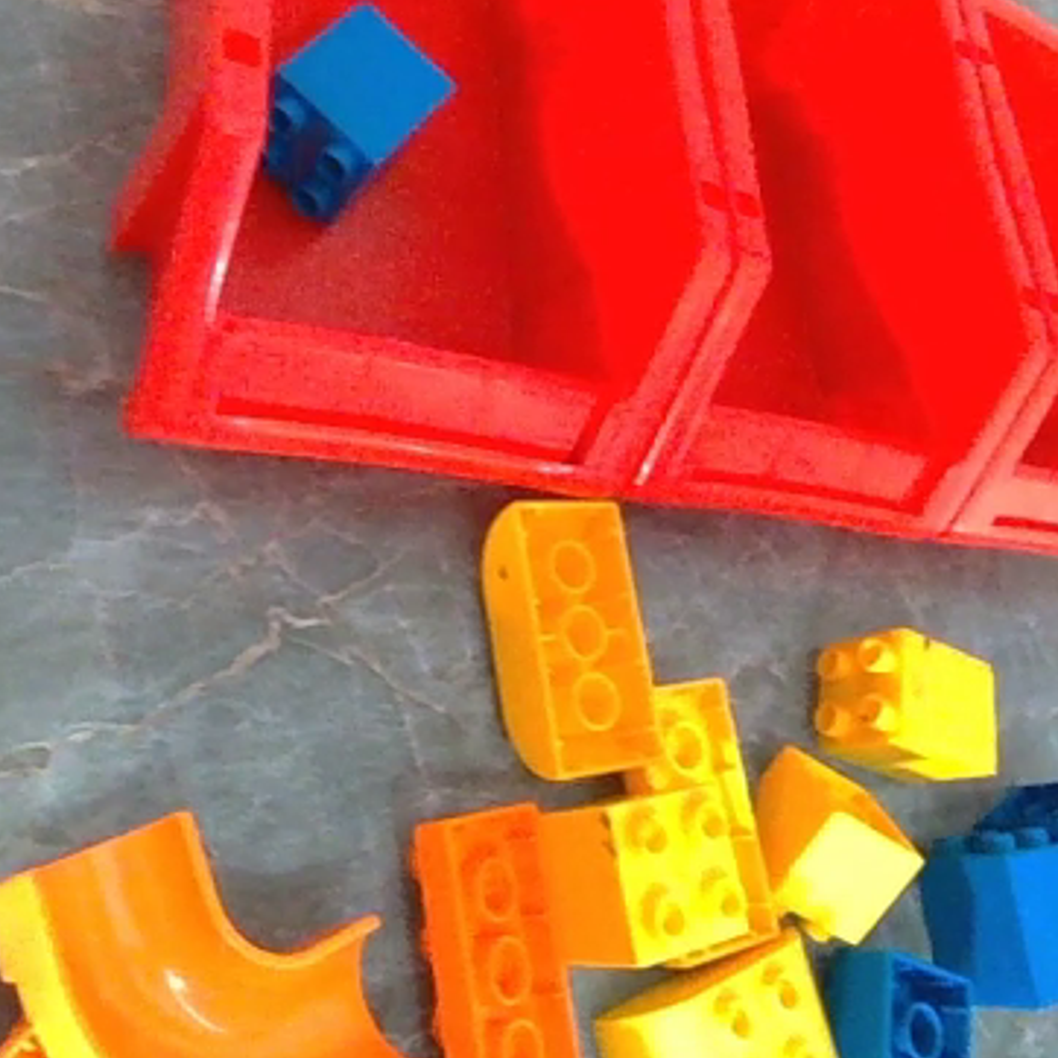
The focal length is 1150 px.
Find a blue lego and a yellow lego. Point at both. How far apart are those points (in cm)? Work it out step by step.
Blue lego: at (355, 97), depth ~ 27.4 cm
Yellow lego: at (840, 860), depth ~ 28.7 cm
Difference in the image plane ~ 22.3 cm
Depth difference = 28.7 - 27.4 = 1.3 cm
Distance = sqrt(difference in the image plane**2 + depth difference**2) = sqrt(22.3**2 + 1.3**2) = 22.3 cm
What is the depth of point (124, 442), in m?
0.250
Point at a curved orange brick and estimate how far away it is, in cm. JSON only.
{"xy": [147, 992], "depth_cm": 19.7}
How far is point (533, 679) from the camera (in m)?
0.263
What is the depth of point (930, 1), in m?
0.365
